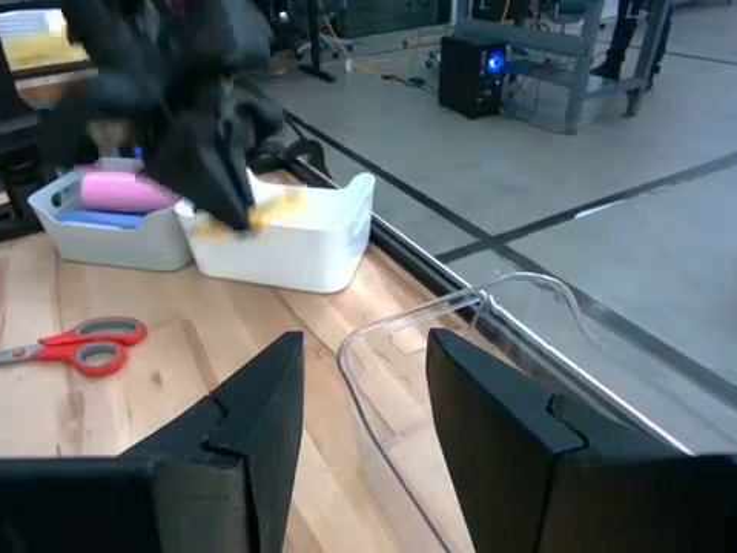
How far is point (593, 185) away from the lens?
258.5 centimetres

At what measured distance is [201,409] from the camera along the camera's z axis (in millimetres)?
69

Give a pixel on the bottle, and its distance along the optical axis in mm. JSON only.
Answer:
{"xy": [125, 189], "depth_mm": 596}

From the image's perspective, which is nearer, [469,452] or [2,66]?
[469,452]

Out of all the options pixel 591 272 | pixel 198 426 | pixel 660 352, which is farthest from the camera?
pixel 591 272

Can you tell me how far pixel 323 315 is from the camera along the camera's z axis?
49.8 cm

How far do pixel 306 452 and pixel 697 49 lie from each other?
16.355ft

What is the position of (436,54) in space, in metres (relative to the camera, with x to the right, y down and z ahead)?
(0.625, -2.057, 4.692)

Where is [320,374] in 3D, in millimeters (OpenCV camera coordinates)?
(-42, 84, 433)

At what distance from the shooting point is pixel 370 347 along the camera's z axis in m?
0.459

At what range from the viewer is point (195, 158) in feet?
0.987

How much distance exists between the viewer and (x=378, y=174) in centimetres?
277.9

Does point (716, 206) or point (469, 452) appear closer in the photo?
point (469, 452)

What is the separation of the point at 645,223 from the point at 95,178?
2288 mm

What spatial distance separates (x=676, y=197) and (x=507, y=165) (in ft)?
2.652

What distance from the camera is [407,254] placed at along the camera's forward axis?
1.846 ft

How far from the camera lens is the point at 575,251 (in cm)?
211.5

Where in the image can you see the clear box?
(455,315)

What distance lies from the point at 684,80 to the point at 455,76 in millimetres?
1785
